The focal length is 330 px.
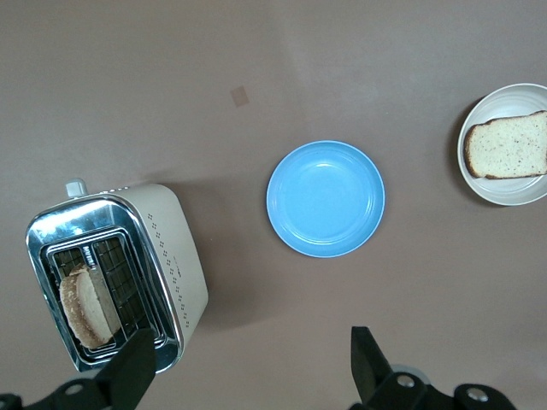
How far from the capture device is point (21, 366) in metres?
0.628

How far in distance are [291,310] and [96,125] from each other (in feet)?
1.551

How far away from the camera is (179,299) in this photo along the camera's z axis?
448 millimetres

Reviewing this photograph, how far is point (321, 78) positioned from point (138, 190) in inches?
13.44

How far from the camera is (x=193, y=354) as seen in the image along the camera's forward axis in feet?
2.053

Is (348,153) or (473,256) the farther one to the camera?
(473,256)

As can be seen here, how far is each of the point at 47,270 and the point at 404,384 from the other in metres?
0.450

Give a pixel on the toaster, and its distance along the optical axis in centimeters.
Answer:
[112, 273], 42.3 centimeters

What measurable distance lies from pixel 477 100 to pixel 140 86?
56.5 centimetres

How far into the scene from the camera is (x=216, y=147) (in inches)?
22.26

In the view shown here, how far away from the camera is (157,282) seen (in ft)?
1.372

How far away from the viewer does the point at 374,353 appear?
12.3 cm

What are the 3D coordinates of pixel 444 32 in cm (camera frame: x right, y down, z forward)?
(27.6, -28.8, 53.6)

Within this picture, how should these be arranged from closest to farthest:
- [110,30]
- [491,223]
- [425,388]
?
[425,388]
[110,30]
[491,223]

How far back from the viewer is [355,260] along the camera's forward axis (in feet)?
1.953

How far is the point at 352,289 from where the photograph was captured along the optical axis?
1.982 feet

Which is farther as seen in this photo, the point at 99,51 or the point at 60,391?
the point at 99,51

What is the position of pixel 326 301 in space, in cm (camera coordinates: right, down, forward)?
(9.3, 17.0, 60.8)
